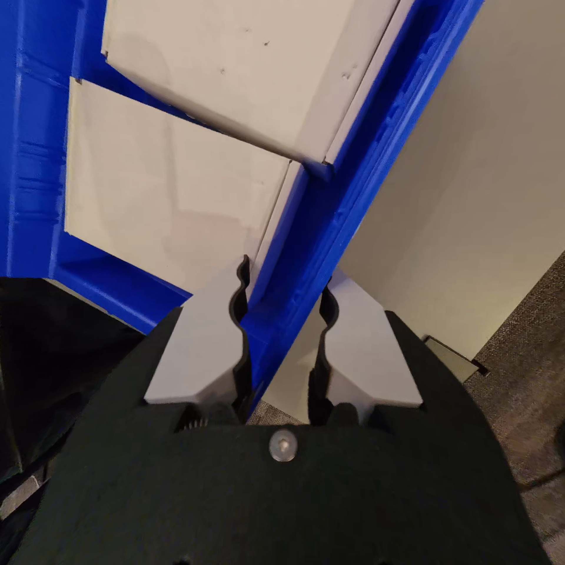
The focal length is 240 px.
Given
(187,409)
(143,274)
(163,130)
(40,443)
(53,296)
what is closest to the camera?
(187,409)

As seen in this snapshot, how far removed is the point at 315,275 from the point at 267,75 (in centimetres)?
10.2

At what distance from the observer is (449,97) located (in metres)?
0.15

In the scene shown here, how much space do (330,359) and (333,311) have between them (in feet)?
0.09

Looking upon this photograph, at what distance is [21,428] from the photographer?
0.28 m

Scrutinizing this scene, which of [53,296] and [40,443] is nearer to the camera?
[53,296]

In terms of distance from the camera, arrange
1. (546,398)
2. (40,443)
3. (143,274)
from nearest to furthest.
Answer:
(143,274) → (40,443) → (546,398)

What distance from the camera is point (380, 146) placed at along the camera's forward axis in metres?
0.09

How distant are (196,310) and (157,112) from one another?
4.86 inches

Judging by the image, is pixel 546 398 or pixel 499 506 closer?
pixel 499 506

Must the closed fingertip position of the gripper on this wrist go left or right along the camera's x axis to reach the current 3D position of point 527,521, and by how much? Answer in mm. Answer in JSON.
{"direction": "right", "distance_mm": 44}

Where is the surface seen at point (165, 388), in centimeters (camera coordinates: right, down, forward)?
(-3.2, 2.9, 6.4)

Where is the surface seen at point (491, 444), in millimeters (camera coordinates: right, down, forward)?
(47, 36, 54)

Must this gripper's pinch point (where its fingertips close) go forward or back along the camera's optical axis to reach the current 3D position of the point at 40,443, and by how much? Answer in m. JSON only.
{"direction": "forward", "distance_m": 0.185}

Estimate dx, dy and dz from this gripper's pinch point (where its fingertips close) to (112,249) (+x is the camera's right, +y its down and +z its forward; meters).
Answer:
(-0.124, -0.009, 0.020)

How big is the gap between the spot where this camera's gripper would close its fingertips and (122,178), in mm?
117

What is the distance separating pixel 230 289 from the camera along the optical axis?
10.3cm

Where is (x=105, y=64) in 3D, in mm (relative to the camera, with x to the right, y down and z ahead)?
(-118, -145, 158)

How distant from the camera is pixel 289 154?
12.8 cm

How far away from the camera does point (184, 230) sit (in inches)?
6.02

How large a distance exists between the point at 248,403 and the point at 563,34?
26.9 centimetres

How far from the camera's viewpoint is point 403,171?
6.66 inches

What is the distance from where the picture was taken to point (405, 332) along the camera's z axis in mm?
83

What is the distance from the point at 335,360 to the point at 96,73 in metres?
0.23

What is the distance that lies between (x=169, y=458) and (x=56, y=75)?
22.2 centimetres

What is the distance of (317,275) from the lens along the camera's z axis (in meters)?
0.10

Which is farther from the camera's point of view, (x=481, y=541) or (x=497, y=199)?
(x=497, y=199)
